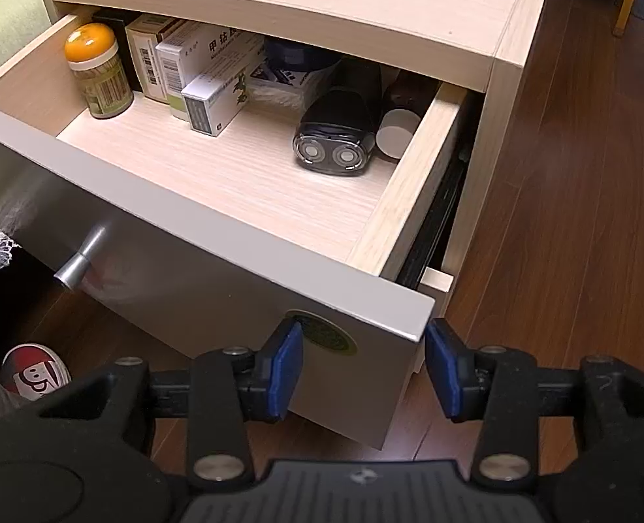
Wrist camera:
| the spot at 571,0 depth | 1118 mm |
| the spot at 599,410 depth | 67 mm |
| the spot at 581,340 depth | 589 mm |
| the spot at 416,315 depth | 128 mm |
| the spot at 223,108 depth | 353 mm |
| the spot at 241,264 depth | 140 mm |
